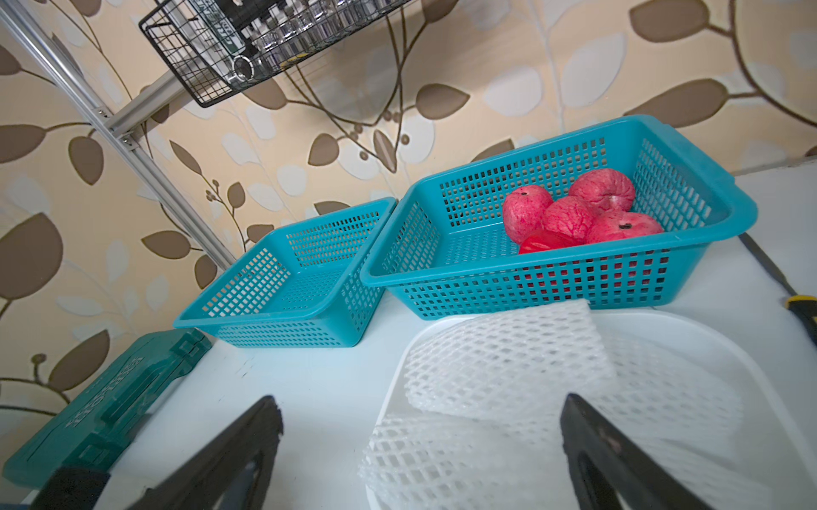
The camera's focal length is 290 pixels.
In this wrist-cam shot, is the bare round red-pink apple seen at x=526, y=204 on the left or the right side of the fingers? right
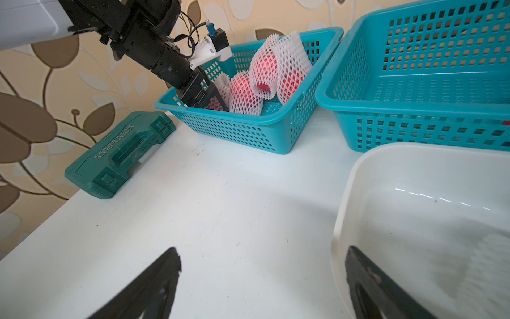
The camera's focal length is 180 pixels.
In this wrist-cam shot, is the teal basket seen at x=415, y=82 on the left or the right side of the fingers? right
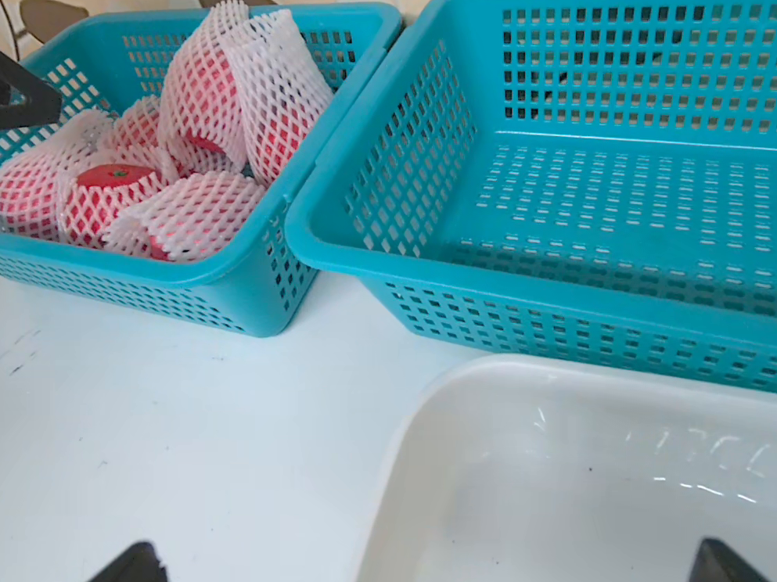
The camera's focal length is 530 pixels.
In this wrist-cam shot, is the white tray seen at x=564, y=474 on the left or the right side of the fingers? right
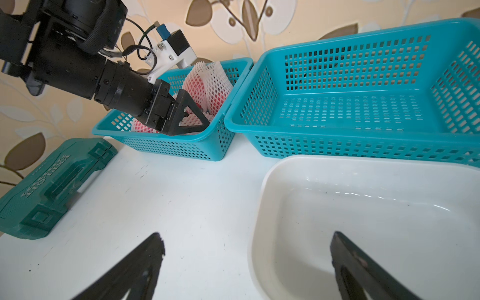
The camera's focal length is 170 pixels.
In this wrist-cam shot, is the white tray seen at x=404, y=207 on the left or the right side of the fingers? right
